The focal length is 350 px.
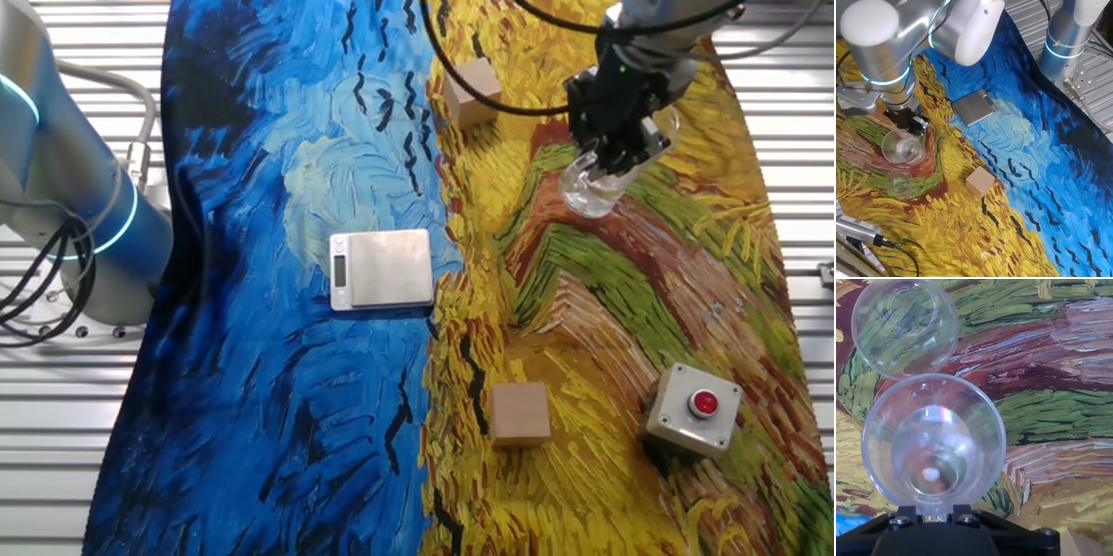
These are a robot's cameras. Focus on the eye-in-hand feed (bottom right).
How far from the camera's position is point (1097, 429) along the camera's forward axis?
16.33 inches

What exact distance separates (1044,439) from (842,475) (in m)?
0.237

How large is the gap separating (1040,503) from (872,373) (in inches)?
10.45

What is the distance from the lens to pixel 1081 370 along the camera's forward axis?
378mm

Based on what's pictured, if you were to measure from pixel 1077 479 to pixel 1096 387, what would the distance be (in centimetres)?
12.2

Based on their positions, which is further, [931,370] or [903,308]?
[931,370]

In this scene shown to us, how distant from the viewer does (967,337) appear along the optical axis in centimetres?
34.1

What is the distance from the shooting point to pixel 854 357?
33.2cm

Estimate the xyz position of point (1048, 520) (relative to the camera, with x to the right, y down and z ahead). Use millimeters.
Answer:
(96, 134, 469)

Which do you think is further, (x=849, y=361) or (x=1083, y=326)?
(x=1083, y=326)

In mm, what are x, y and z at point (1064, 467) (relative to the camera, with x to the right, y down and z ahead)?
(106, 59, 430)

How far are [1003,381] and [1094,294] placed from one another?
11.7 centimetres

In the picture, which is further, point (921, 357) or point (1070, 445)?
point (1070, 445)

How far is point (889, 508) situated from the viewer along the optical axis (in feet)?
1.361

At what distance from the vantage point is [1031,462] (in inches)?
16.63

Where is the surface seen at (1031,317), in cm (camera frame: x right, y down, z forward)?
(5.4, -9.7, 34.4)

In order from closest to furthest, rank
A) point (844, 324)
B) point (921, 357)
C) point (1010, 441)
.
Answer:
point (844, 324), point (921, 357), point (1010, 441)

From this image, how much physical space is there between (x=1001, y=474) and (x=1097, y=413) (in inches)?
5.06

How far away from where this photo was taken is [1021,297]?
334mm

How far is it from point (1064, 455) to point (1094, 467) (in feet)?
0.146

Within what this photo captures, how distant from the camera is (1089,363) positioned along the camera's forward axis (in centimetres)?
37.6

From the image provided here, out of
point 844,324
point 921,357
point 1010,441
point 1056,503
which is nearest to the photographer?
point 844,324

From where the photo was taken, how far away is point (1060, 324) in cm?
35.2
